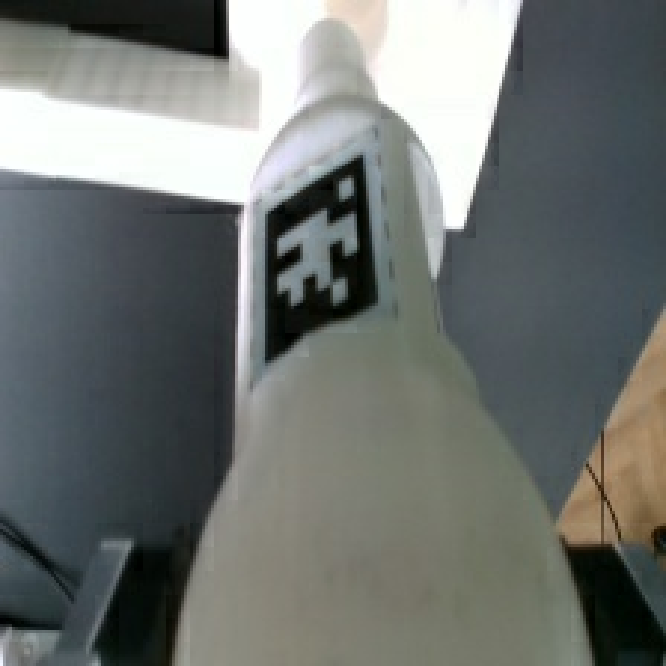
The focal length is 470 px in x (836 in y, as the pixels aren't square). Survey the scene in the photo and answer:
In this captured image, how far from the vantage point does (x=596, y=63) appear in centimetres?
21.3

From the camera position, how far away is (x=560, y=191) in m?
0.24

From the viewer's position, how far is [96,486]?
1.046 ft

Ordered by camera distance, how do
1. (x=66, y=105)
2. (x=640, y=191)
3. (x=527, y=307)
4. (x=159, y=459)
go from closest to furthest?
1. (x=66, y=105)
2. (x=640, y=191)
3. (x=527, y=307)
4. (x=159, y=459)

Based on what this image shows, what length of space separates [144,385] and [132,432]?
0.03 meters

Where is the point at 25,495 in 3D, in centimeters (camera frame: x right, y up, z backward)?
(-21.2, -6.4, -31.9)

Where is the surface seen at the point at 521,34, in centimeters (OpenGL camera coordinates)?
(8.0, 7.2, -20.5)

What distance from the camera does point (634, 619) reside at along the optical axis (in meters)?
0.08

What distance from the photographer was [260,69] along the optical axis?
0.639 ft

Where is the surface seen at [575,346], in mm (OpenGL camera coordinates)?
(146, -6, -290)

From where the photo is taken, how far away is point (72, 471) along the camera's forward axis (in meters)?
0.31

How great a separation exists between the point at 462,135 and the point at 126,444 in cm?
23.4

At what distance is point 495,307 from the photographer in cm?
27.2

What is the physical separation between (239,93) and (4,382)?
18.9cm

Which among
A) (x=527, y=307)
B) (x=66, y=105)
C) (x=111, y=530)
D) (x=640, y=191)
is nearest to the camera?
(x=66, y=105)

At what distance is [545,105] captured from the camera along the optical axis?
22.1 cm

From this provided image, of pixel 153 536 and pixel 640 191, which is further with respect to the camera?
pixel 153 536

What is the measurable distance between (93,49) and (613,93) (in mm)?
229

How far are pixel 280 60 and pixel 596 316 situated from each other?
0.21m

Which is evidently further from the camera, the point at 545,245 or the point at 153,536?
the point at 153,536

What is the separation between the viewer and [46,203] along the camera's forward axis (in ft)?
0.75

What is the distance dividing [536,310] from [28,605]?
0.40 meters
